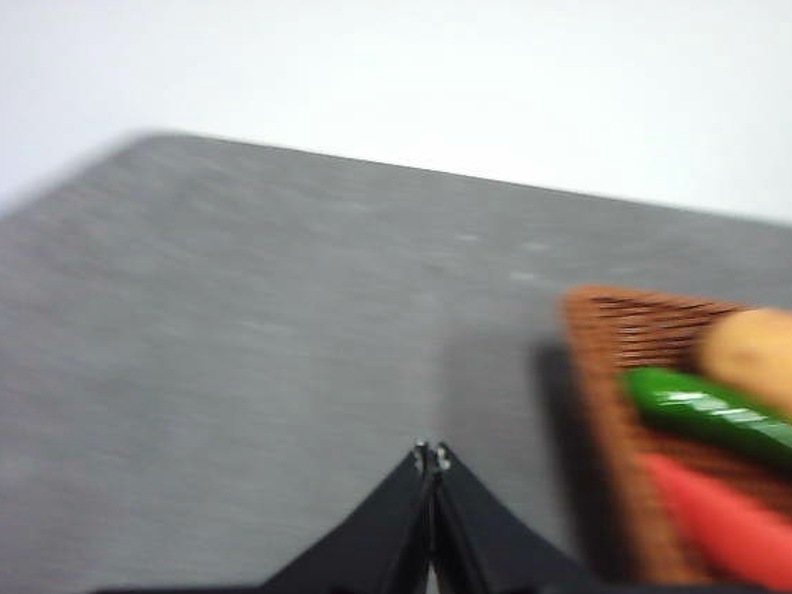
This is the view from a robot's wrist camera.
> Need to align with the carrot near [757, 540]: what's my horizontal and vertical correction? I need it in mm. A rough figure will do.
Move 135 mm to the right and 100 mm down.
> How far to the left or right of where the gripper is pointing is the basket near [605, 421]? I need it in mm. A rough figure will do.
76 mm to the right, roughly.
> Forward gap along the approach axis between gripper tips and the carrot near [757, 540]? I need it in mm. A rough figure will do.
Estimated 103 mm.
> Robot self-check: advance 170 mm in gripper direction; still short of the basket near [605, 421]? Reply YES or NO.
NO
